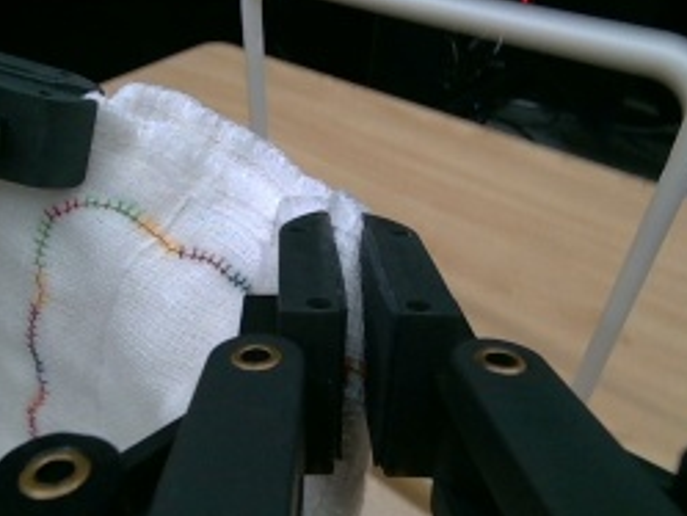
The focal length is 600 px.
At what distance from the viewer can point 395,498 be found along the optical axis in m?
0.262

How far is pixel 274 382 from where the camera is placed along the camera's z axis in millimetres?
64

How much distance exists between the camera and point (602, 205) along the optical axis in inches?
17.40

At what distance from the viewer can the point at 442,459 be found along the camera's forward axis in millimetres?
78

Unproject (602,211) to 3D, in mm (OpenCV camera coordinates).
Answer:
(182, -33, 438)

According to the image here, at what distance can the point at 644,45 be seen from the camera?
0.172 m

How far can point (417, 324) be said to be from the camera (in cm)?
7.8

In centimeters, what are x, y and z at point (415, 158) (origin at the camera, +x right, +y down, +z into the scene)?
(5.7, -8.0, 48.7)

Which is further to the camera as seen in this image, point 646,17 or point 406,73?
point 406,73

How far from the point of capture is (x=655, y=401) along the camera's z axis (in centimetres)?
30.9

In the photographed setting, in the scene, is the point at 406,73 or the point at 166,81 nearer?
the point at 166,81

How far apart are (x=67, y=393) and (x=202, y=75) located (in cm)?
50.4

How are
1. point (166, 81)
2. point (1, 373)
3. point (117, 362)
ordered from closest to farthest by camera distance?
point (117, 362), point (1, 373), point (166, 81)

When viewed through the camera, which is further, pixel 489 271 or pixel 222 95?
pixel 222 95

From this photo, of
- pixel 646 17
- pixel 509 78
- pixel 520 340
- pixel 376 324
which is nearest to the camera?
pixel 376 324

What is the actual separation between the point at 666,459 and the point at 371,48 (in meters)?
1.312

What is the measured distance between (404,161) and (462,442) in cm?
42.1

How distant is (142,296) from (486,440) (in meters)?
0.101

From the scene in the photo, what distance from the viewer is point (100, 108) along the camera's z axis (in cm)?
14.3

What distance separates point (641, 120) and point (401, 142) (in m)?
1.679

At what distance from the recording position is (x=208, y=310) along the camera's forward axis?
0.136 metres

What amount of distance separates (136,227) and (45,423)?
0.065 meters

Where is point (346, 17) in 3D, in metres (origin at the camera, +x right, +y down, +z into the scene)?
(0.005, -0.574, 1.425)
